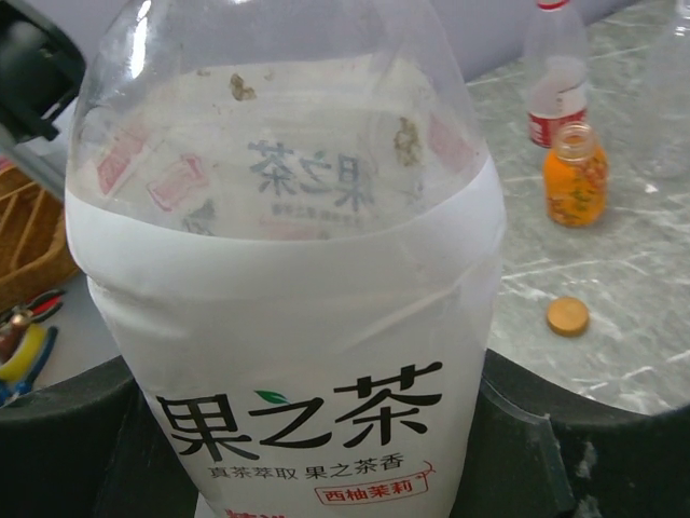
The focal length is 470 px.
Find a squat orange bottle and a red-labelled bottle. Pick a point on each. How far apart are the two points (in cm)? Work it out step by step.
Squat orange bottle: pixel (576, 169), depth ≈ 47.3 cm
Red-labelled bottle: pixel (556, 48), depth ≈ 45.7 cm
Gap in the image plane ≈ 12.0 cm
Depth gap = 47.3 − 45.7 = 1.6 cm
Straight-line distance = √(gap in the image plane² + depth gap²) = √(12.0² + 1.6²) = 12.1 cm
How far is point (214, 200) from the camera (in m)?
0.066
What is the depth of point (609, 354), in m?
0.447
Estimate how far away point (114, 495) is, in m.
0.074
